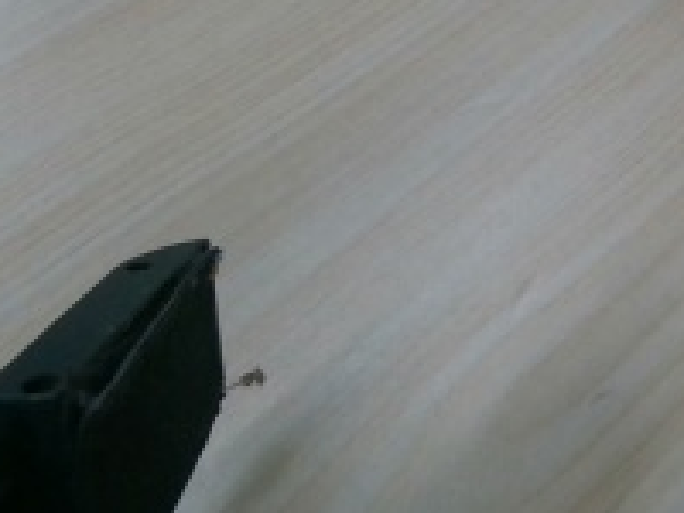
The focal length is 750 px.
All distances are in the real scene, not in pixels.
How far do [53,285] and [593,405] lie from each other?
9.5 cm

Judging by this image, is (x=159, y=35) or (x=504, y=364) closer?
(x=504, y=364)

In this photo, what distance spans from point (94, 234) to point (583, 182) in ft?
0.302

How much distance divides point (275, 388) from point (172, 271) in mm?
45

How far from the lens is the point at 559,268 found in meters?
0.132

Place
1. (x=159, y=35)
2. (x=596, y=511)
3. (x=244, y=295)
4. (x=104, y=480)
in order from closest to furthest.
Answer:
(x=104, y=480), (x=596, y=511), (x=244, y=295), (x=159, y=35)

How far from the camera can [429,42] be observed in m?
0.159

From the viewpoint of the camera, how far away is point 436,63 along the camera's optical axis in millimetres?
156

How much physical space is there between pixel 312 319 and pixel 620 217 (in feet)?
0.200

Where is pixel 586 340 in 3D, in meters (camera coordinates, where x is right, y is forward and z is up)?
(0.043, 0.126, -0.015)

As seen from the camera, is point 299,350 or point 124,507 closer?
point 124,507

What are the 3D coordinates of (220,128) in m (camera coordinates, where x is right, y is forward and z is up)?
(-0.023, 0.151, 0.026)

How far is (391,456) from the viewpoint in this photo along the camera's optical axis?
0.119 m

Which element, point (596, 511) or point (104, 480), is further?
point (596, 511)

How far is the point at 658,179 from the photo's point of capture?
140 mm

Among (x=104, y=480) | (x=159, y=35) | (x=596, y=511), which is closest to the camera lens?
(x=104, y=480)

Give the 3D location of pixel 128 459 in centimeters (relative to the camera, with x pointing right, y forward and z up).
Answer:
(-2.0, 7.3, -1.9)

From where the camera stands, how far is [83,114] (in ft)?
0.507

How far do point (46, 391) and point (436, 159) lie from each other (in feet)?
0.308

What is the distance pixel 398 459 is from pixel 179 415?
4.5cm

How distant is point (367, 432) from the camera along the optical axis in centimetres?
12.1

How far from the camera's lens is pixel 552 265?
133 millimetres

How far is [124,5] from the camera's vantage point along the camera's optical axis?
0.553ft
